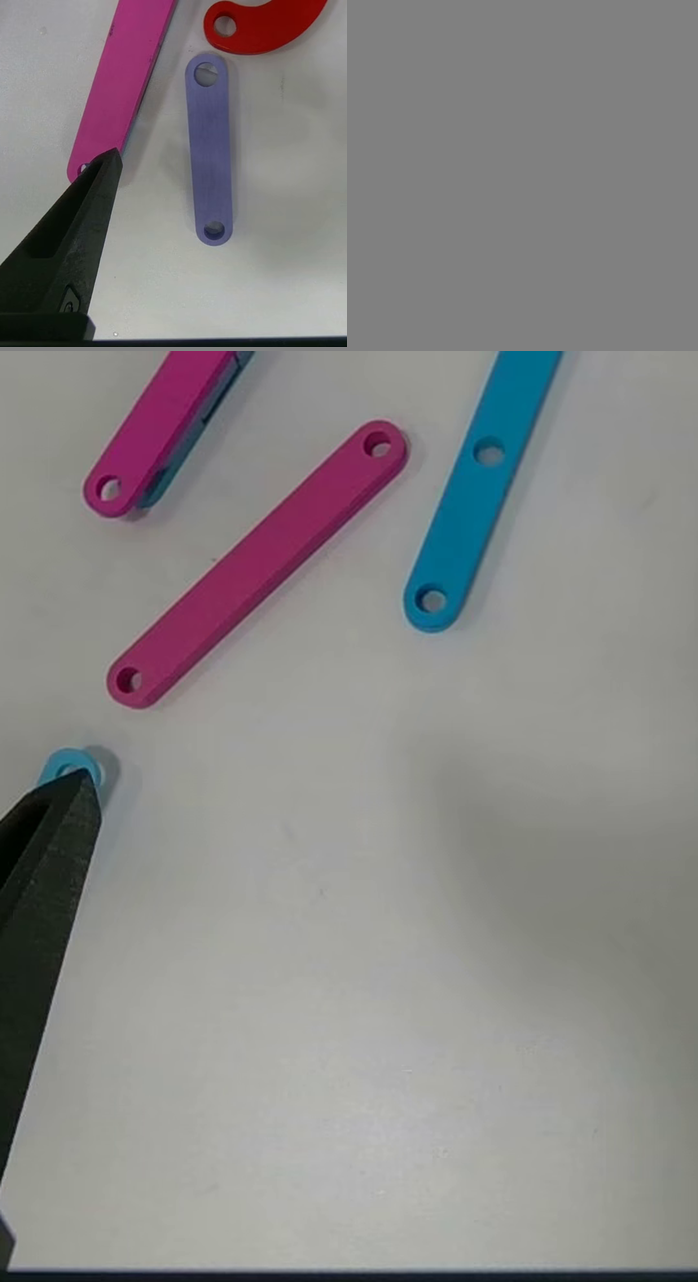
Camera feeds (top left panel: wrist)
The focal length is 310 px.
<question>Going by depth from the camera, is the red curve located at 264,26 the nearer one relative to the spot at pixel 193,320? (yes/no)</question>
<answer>Yes.</answer>
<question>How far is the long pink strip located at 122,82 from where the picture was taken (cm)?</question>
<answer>13.3 cm.</answer>
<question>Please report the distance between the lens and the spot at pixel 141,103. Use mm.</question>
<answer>144 mm.</answer>
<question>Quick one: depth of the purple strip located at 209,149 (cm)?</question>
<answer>14.1 cm.</answer>
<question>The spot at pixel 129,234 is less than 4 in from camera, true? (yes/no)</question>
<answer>No.</answer>
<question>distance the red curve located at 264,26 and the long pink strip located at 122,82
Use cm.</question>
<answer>6.4 cm.</answer>
